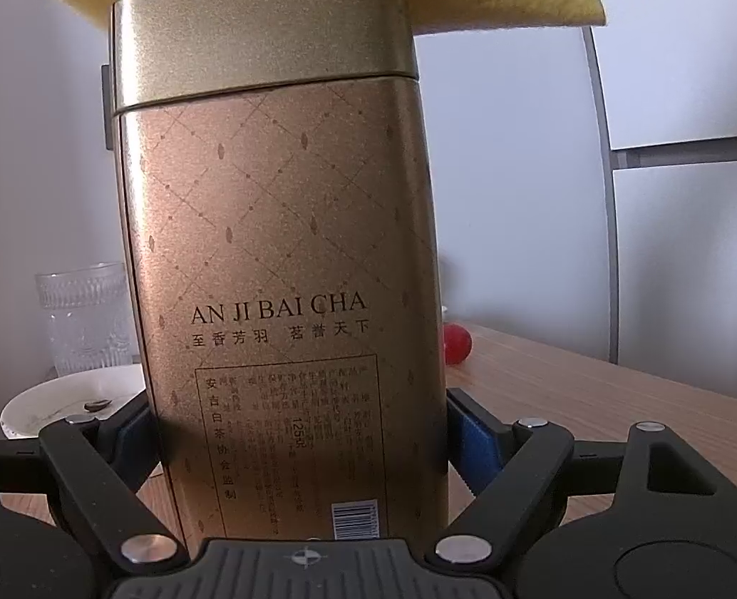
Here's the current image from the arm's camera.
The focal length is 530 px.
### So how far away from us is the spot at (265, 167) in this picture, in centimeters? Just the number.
10

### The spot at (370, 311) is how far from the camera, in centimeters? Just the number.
11

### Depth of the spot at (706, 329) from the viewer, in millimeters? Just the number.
615

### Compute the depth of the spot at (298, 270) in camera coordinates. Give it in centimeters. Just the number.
10

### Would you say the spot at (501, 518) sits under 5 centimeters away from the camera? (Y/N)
N

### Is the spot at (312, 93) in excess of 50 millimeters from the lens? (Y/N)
Y

